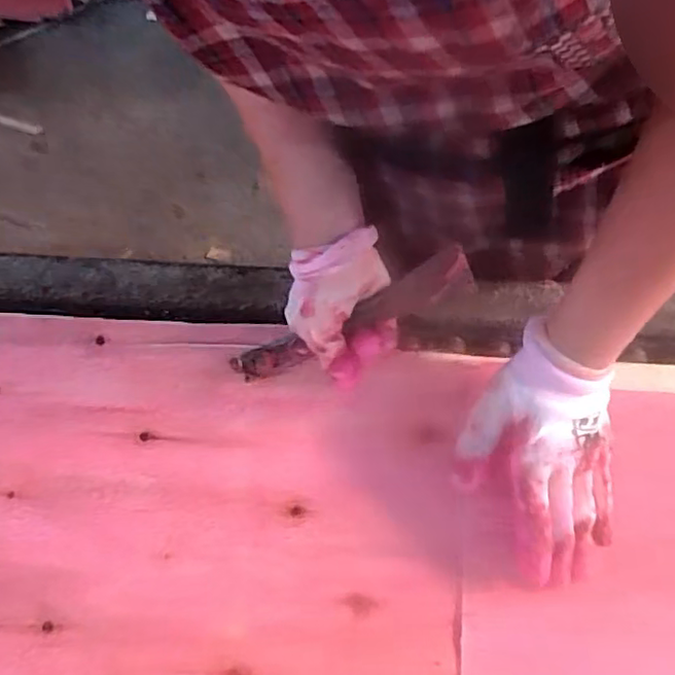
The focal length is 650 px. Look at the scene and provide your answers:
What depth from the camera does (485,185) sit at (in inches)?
17.59

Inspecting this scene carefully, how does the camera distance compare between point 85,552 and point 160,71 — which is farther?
point 160,71

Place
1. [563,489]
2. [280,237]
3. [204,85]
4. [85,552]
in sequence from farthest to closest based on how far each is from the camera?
[204,85]
[280,237]
[85,552]
[563,489]

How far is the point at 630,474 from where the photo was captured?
0.504m

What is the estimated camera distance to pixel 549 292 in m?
0.588

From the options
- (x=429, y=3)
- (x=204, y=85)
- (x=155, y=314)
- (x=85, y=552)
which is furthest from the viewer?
(x=204, y=85)

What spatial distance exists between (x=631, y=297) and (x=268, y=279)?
32.0 centimetres

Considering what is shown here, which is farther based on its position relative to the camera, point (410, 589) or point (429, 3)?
point (410, 589)

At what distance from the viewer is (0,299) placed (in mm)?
605

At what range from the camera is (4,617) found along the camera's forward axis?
481 mm

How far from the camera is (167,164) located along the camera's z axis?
1.574 m

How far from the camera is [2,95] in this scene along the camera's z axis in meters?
1.577

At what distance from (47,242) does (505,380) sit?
4.280ft

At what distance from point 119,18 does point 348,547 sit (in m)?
1.645

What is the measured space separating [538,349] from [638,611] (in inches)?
8.41

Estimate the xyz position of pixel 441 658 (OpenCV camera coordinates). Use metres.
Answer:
(0.073, 0.223, 0.455)

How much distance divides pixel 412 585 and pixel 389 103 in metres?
0.335

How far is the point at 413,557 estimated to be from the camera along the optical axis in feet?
1.579

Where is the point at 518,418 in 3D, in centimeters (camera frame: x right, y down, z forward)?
(12.3, 5.5, 43.9)

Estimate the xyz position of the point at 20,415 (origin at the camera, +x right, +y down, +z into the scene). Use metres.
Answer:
(-0.256, 0.062, 0.532)

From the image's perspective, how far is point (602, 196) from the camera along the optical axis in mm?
477

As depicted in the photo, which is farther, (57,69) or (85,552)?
(57,69)

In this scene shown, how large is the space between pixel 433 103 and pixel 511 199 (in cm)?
14.4
